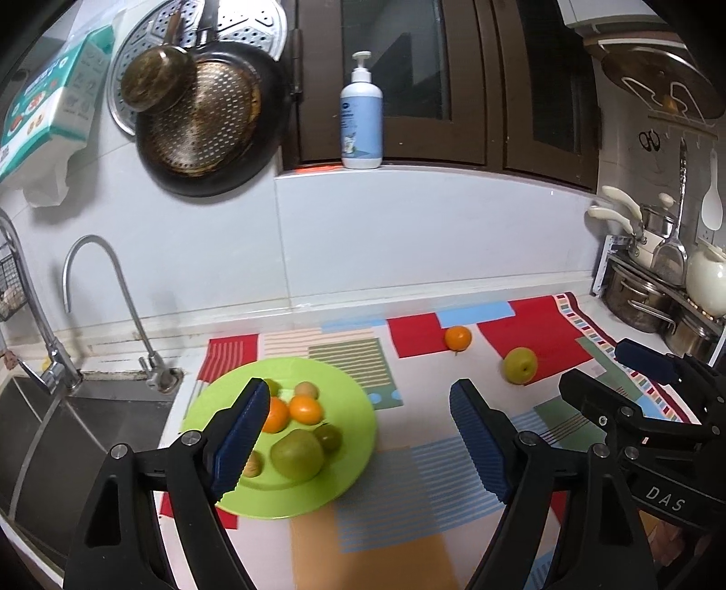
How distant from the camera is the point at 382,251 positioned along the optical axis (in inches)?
16.80

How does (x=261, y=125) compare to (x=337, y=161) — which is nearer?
(x=261, y=125)

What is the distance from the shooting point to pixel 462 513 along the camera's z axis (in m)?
0.191

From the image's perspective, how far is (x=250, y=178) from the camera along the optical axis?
0.331 meters

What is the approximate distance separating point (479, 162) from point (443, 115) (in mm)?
112

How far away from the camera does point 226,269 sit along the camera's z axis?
15.47 inches

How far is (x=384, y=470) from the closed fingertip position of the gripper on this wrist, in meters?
0.170

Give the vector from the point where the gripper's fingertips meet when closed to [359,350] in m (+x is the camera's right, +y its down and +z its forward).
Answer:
(-0.001, 0.028, 0.280)

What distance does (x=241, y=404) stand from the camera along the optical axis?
3.67 inches

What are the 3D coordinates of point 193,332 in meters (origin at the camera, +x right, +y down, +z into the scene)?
(-0.284, 0.042, 0.415)

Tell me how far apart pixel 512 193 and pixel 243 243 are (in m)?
0.455

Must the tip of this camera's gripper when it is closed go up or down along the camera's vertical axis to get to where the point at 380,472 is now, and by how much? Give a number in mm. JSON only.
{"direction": "down", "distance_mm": 127}

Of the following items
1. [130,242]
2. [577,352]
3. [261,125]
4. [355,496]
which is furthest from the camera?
[577,352]

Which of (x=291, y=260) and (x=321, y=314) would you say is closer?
(x=291, y=260)

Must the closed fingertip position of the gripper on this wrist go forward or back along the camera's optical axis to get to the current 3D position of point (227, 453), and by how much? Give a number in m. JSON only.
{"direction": "back", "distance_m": 0.059}

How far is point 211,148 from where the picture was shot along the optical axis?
0.267m

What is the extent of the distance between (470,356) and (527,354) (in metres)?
0.093

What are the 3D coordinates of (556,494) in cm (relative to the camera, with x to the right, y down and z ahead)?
(20.1, 19.1, 18.2)

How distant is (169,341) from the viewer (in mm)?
412

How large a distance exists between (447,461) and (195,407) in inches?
11.67

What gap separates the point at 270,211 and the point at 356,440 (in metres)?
0.316

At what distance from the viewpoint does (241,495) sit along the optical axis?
20.1cm

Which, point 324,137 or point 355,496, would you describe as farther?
point 324,137

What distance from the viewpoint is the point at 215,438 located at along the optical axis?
0.073 meters

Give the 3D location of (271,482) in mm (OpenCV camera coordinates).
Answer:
(-86, 170, 224)

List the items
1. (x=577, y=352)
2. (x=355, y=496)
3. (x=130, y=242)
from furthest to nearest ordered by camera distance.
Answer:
(x=577, y=352) → (x=130, y=242) → (x=355, y=496)

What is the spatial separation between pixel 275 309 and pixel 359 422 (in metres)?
0.240
